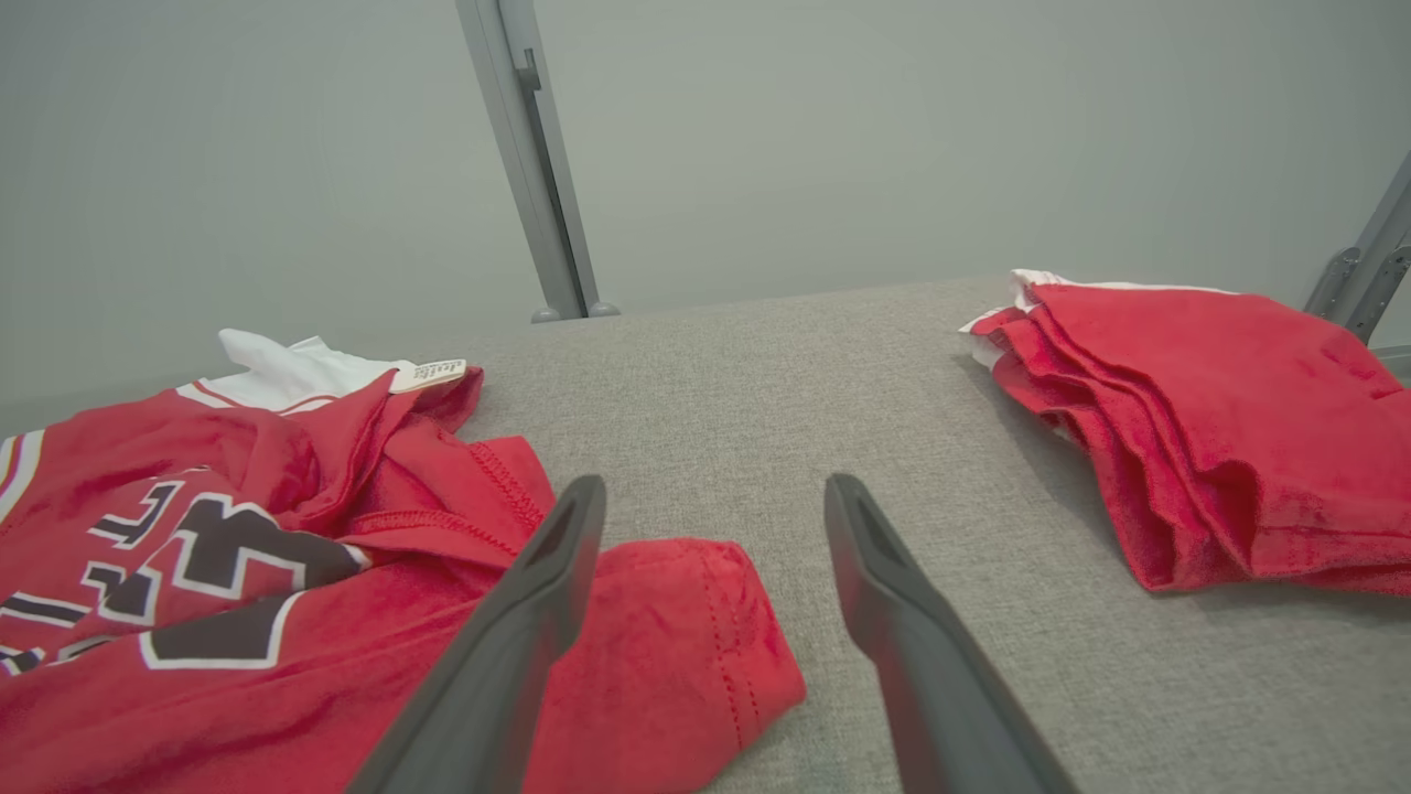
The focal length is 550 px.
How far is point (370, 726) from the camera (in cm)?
12.7
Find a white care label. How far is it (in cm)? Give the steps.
Position in the image: (419, 376)
Endpoints: (393, 380), (466, 366)
Size in the image = √((466 − 393)² + (380 − 366)²) = 74 px
Physical size ≈ 3.1 cm
Distance = focal length × physical size / size in the image = 550 × 3.1 / 74 = 23.0 cm
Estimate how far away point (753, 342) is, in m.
0.306
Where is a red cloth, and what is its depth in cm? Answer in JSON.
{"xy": [1231, 406], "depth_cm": 16.1}
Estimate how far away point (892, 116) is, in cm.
56.4
